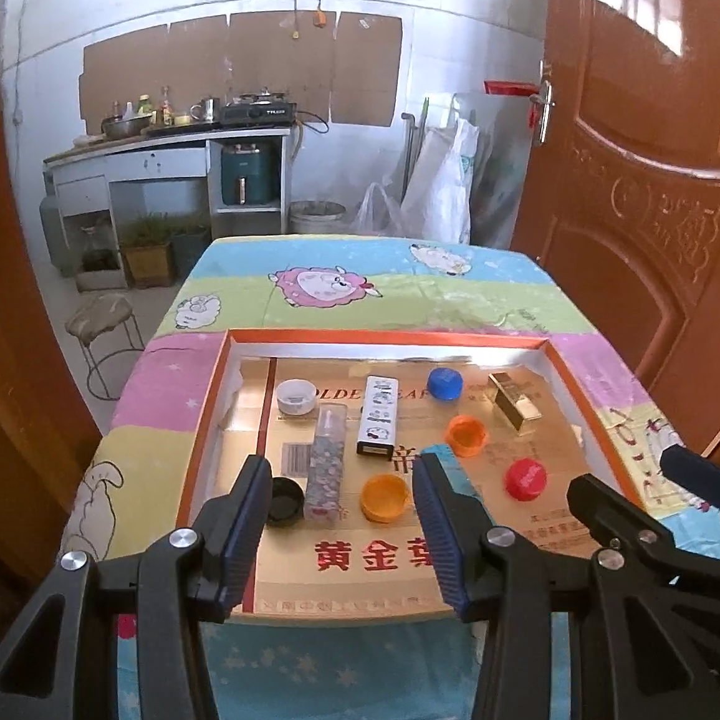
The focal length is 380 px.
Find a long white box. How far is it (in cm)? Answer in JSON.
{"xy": [378, 417], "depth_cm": 26.5}
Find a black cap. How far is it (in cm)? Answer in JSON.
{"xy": [285, 501], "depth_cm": 21.3}
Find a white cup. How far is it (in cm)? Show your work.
Position in the image: (296, 395)
Opposite edges: (275, 399), (318, 396)
Size in the image = √((318 - 275)² + (399 - 396)²) = 43 px
Real size ≈ 3.2 cm
Depth = focal length × real size / size in the image = 380 × 3.2 / 43 = 28.3 cm
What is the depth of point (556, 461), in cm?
25.4
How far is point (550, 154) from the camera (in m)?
0.787
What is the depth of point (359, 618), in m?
0.148
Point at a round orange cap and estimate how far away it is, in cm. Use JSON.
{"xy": [384, 497], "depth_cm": 22.2}
